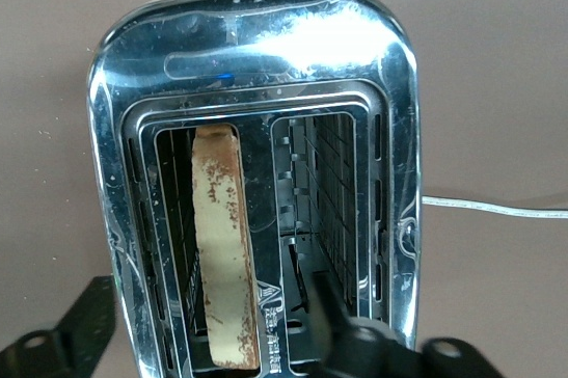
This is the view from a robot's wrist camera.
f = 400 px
Question: Give your best guess for how wide the toast is. Report lengths in cm.
Answer: around 2.2 cm

Question: Estimate the actual length of the toast. Report lengths in cm.
Answer: around 11.3 cm

